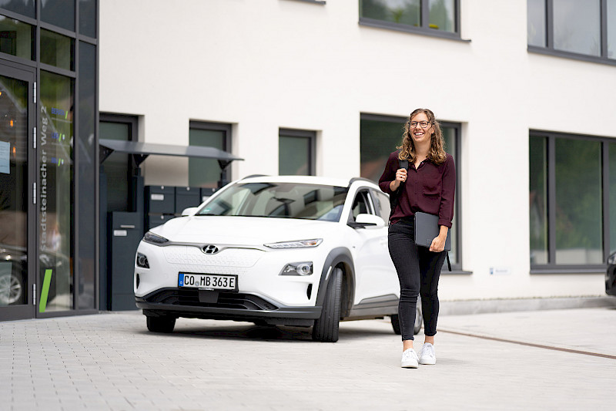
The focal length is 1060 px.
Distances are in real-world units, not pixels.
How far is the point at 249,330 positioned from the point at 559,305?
857 cm

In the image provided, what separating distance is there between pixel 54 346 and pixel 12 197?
3.13 m

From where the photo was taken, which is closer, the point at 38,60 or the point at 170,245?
the point at 170,245

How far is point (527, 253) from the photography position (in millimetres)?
18719

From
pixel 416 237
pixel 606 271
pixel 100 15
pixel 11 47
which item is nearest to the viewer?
pixel 416 237

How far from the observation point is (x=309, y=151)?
643 inches

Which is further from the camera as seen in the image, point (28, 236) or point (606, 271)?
point (606, 271)

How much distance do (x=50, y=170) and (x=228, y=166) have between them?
150 inches

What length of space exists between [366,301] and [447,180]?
2.87m

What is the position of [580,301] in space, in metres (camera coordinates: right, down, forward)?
(4.77, 1.67, 18.50)

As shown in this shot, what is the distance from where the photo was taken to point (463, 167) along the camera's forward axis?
18016 mm

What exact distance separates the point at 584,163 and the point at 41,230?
12.0 m

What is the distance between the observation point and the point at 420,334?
39.7 feet

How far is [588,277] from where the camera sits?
19.7 m

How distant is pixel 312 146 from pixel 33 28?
5.71 meters

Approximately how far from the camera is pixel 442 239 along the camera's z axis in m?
7.76

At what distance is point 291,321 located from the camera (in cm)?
944

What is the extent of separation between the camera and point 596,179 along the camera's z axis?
2045 centimetres

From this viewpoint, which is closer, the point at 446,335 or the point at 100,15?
the point at 446,335

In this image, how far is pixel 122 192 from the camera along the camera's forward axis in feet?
46.3

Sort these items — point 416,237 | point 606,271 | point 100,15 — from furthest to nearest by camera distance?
1. point 606,271
2. point 100,15
3. point 416,237

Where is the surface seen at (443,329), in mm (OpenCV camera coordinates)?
(1637, 1493, 12742)

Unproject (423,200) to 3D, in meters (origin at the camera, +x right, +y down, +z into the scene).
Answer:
(0.85, -0.04, 7.82)
